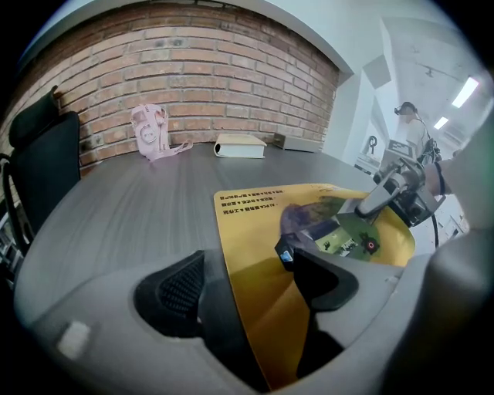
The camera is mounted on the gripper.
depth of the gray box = 52.1 cm
